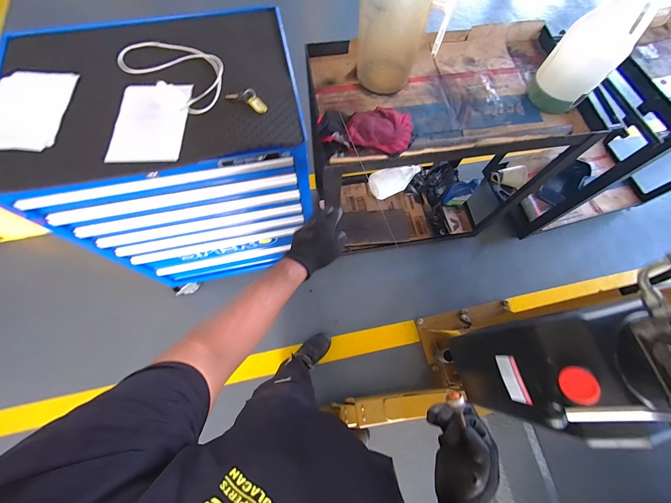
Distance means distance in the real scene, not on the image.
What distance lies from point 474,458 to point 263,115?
2.286ft

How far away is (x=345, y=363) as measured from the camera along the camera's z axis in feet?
4.506

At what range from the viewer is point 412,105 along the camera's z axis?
876 mm

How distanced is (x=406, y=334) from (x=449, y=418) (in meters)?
1.075

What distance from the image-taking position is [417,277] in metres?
1.534

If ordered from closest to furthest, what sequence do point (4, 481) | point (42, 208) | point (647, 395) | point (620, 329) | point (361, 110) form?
1. point (4, 481)
2. point (647, 395)
3. point (620, 329)
4. point (42, 208)
5. point (361, 110)

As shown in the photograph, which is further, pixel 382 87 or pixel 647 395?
pixel 382 87

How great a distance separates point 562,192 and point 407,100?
139.9 cm

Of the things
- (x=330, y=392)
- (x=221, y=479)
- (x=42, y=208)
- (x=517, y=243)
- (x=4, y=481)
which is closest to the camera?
(x=4, y=481)

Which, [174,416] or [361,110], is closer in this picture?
[174,416]

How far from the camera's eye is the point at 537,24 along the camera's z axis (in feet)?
3.234

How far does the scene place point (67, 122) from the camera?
0.646m

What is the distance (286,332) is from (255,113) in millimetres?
1057

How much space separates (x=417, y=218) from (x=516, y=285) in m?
0.622

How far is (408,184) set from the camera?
5.306ft

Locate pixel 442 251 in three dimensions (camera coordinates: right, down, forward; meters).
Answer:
(0.570, -0.001, 1.523)

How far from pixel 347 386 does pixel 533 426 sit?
853 millimetres

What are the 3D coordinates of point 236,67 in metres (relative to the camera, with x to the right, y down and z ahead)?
(-0.239, -0.443, 0.691)

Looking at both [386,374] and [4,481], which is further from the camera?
[386,374]

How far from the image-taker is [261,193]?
0.804 metres

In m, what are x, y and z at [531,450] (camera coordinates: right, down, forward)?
(0.860, 0.878, 1.261)

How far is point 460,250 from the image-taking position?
4.999 feet

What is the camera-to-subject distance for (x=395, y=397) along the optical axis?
124.0 centimetres
